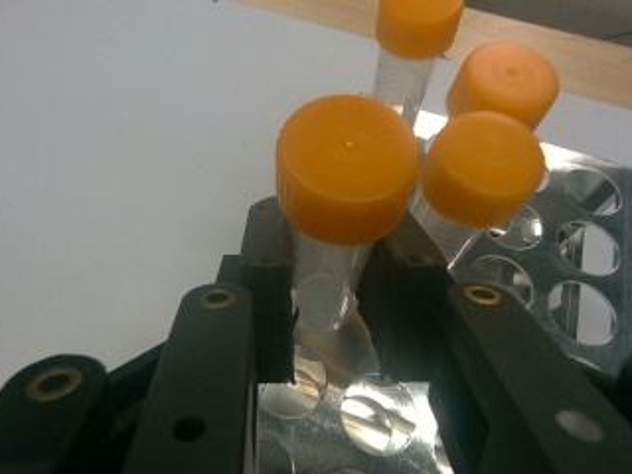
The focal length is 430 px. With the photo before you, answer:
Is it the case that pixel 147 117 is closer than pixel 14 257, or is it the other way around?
pixel 14 257

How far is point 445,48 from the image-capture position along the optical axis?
0.366 ft

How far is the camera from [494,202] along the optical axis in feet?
0.26

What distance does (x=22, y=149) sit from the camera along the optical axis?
233mm

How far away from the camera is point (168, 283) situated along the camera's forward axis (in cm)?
19.8

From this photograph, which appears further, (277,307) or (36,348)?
(36,348)

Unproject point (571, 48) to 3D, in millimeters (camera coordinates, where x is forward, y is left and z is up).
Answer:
(338, -196, 145)

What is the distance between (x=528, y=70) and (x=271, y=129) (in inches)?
6.87

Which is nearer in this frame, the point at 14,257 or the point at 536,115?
the point at 536,115

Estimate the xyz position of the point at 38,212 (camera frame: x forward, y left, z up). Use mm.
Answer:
(213, 143, 13)

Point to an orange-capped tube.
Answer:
(346, 172)

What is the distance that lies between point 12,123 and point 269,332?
0.25 m

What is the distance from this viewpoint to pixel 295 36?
29.5 centimetres

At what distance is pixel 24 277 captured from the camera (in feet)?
0.64

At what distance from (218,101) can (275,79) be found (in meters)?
0.04

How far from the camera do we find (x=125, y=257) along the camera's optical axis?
20.4 cm

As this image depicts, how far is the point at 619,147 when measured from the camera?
0.26 metres

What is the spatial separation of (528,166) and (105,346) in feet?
0.58
